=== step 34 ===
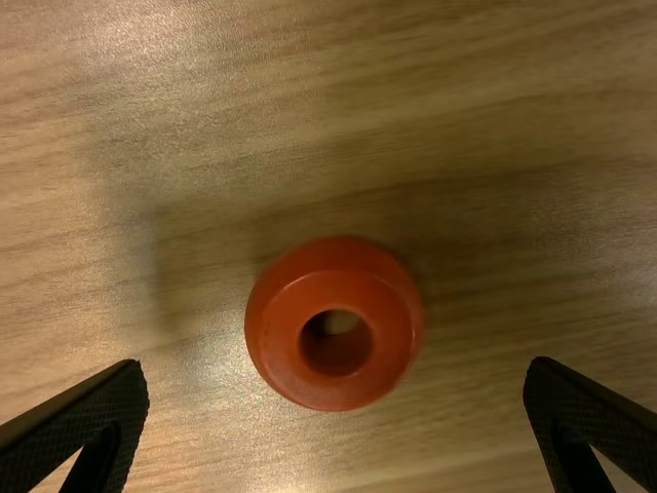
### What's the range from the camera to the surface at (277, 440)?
121 mm

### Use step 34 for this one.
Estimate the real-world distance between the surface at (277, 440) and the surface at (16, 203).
95 mm

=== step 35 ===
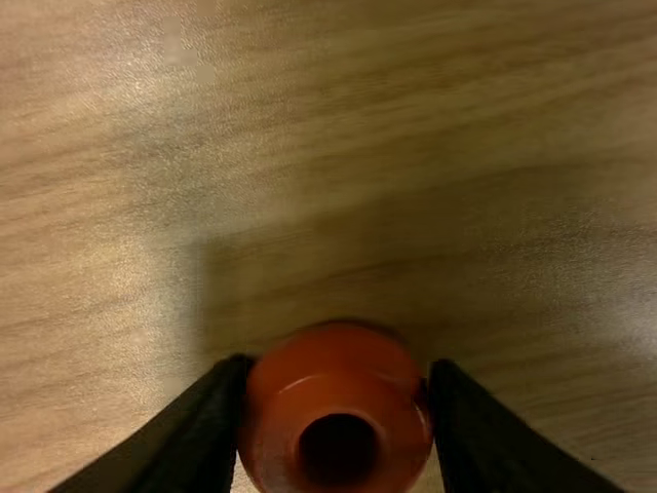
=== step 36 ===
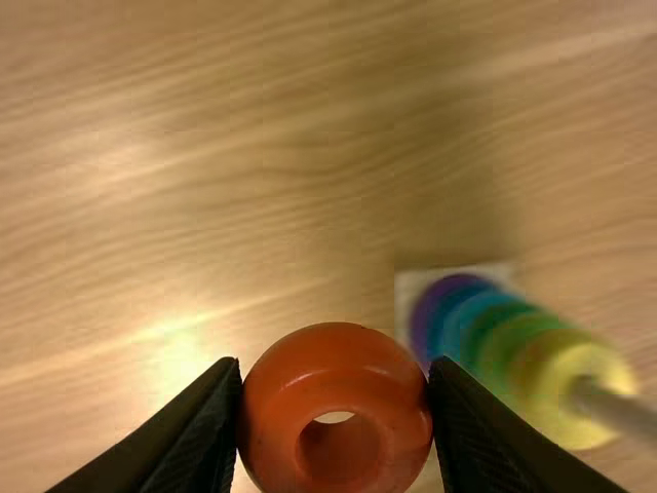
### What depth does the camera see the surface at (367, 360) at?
79 mm

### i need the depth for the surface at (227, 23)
271 mm

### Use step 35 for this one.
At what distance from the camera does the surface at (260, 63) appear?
79 mm

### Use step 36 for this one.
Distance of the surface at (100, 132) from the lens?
263 mm

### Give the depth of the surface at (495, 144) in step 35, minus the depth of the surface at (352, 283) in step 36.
-200 mm

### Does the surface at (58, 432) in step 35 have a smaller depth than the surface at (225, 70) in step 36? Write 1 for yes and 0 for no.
1

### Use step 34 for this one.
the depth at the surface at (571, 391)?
69 mm

